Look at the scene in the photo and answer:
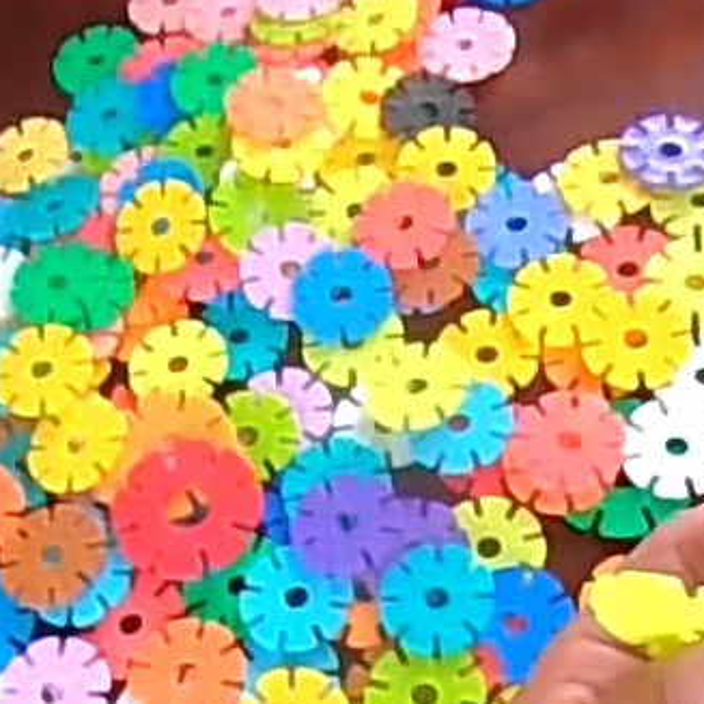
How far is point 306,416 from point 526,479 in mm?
71

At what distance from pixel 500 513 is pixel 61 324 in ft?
0.50

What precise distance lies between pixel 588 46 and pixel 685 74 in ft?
0.12

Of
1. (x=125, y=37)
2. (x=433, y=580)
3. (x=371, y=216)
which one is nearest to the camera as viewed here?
(x=433, y=580)

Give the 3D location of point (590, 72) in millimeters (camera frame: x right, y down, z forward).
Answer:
(81, -94, 466)

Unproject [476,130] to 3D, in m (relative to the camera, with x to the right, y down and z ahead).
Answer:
(0.041, -0.073, 0.453)

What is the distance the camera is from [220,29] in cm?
50.0

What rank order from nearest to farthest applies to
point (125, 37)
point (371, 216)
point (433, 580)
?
point (433, 580) → point (371, 216) → point (125, 37)

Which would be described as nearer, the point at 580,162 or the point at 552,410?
the point at 552,410

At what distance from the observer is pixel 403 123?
1.509 ft

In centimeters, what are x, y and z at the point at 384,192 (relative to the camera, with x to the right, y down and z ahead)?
(1.0, -5.1, 44.2)

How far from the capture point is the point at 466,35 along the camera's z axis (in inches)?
18.85

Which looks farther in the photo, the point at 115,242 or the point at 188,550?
the point at 115,242

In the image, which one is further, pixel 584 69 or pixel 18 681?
pixel 584 69

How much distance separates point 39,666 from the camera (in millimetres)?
377

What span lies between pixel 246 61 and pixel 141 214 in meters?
0.07

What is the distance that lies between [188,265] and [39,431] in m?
0.07

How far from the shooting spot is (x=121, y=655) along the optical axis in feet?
1.23

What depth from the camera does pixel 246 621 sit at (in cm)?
37.3

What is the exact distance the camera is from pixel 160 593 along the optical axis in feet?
1.26

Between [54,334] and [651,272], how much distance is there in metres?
0.19

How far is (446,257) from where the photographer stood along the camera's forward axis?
1.398 feet

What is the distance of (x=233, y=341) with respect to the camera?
42.8cm
